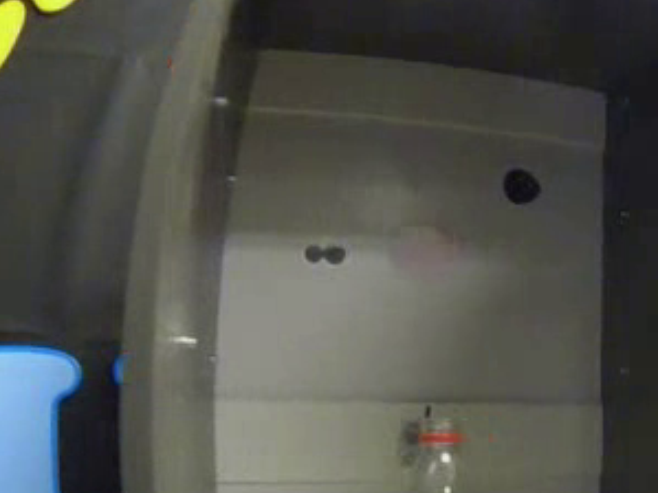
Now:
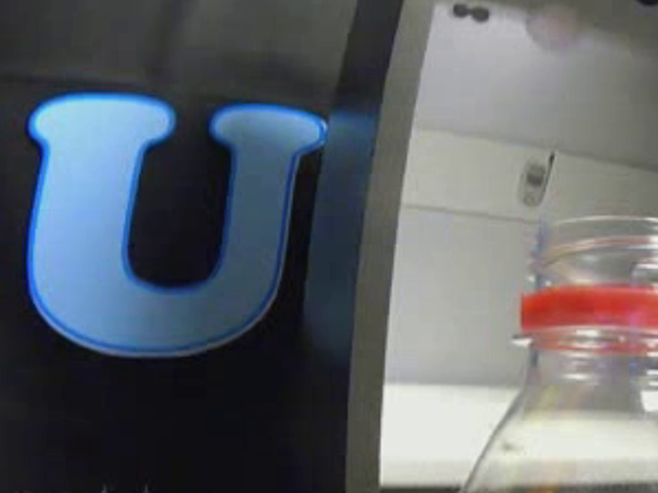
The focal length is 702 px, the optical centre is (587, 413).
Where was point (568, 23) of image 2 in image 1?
[431, 238]
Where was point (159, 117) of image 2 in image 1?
[66, 369]
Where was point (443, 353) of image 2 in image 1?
out of view
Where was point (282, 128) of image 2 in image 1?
hidden
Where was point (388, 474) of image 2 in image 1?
out of view
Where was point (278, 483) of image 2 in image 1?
out of view
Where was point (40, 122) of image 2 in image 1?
out of view
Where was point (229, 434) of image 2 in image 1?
out of view
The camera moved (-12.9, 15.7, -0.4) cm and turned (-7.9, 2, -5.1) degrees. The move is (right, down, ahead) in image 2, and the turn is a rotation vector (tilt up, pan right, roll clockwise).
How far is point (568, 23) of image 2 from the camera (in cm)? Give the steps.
In image 1: (431, 238)
Lens distortion: too large to triangulate
Depth by eye ~ 59.7 cm
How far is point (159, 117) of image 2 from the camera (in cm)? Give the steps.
In image 1: (66, 369)
Lens distortion: too large to triangulate
Depth by eye ~ 56.9 cm
